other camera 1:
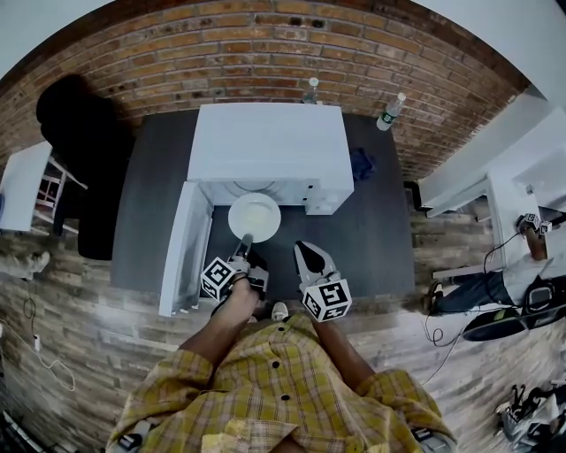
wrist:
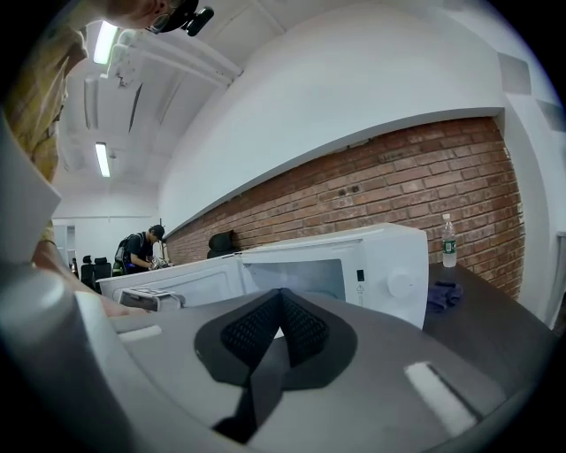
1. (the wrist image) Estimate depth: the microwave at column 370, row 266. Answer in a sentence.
The distance from the camera to the microwave at column 370, row 266 is 189 millimeters.
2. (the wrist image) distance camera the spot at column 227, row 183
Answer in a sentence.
From the lens, the spot at column 227, row 183 is about 1026 millimeters away.
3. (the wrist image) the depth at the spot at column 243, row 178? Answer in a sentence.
From where the picture was taken, the spot at column 243, row 178 is about 909 millimeters away.
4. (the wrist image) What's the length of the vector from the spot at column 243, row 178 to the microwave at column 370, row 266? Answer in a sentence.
The distance separating the spot at column 243, row 178 and the microwave at column 370, row 266 is roughly 925 millimeters.
